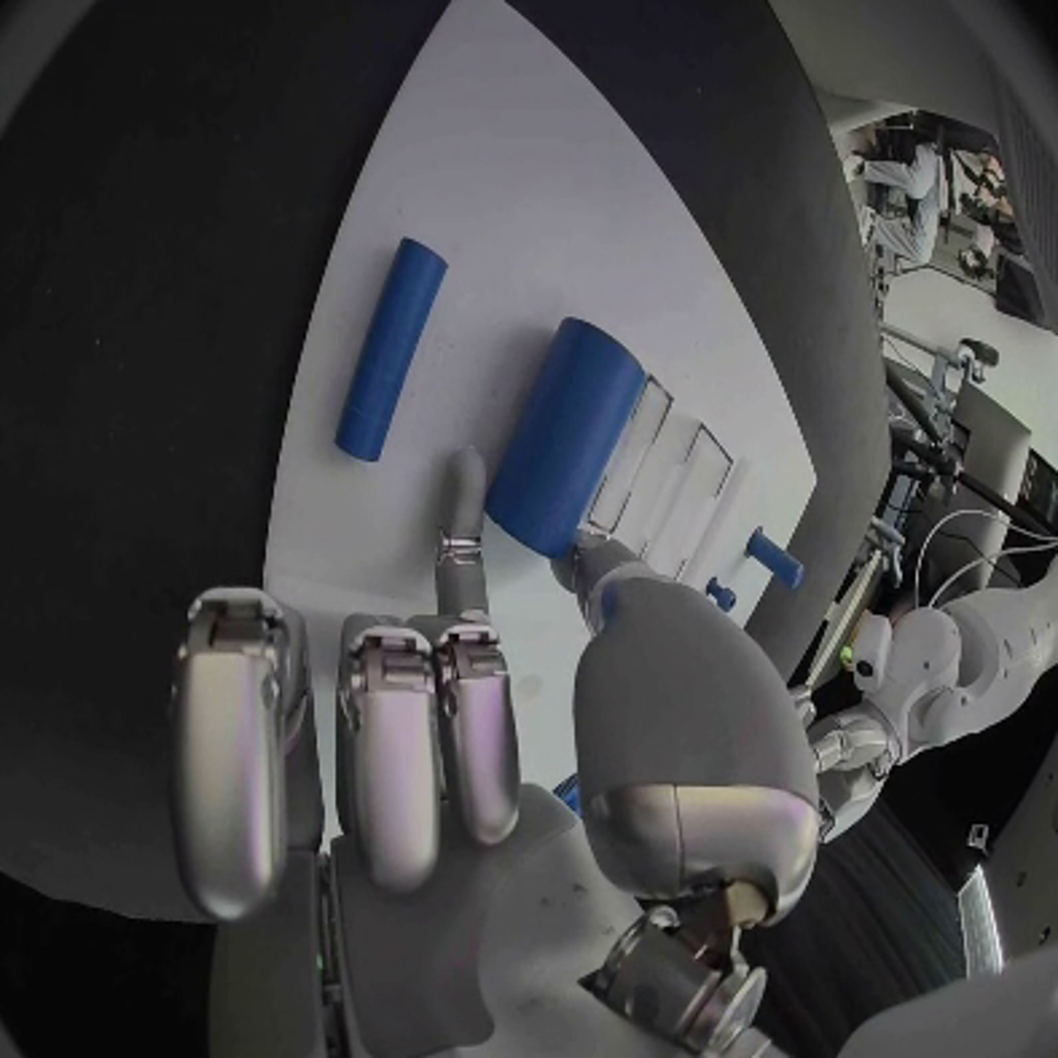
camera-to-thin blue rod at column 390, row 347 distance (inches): 3.4
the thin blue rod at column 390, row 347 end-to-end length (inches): 2.0
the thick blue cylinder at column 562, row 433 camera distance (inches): 4.3
